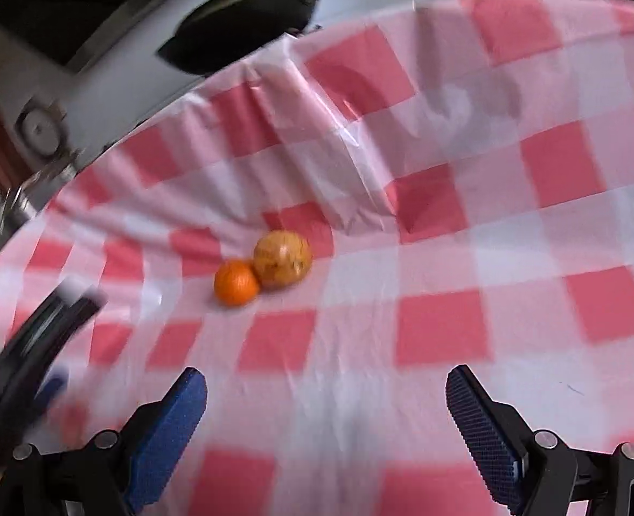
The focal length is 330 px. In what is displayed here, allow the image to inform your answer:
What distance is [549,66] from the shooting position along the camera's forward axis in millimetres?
152

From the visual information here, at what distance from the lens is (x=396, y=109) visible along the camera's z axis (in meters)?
0.208

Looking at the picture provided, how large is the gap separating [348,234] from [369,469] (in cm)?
19.2

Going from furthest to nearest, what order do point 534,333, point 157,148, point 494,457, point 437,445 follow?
point 157,148 > point 534,333 > point 437,445 > point 494,457

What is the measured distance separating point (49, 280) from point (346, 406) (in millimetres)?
370

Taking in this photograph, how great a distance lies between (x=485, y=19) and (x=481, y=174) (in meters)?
0.114

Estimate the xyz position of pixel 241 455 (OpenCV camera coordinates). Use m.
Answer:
(-0.046, 0.116, 0.168)

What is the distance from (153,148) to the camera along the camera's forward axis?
0.874 ft

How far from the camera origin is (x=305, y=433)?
0.547 feet

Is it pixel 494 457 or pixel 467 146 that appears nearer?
pixel 494 457

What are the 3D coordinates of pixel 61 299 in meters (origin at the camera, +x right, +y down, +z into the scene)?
(-0.161, 0.022, 0.162)

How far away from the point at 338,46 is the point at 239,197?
0.508 ft

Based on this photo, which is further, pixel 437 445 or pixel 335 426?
pixel 335 426

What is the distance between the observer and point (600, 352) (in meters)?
0.126

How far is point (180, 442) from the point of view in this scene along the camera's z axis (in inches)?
3.29

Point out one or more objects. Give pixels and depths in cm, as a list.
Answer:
- larger yellow-brown fruit (282, 259): 25.2 cm
- small orange (235, 282): 26.2 cm
- black frying pan (250, 14): 38.4 cm

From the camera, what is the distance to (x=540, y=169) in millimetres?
195

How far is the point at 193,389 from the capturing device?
97 mm
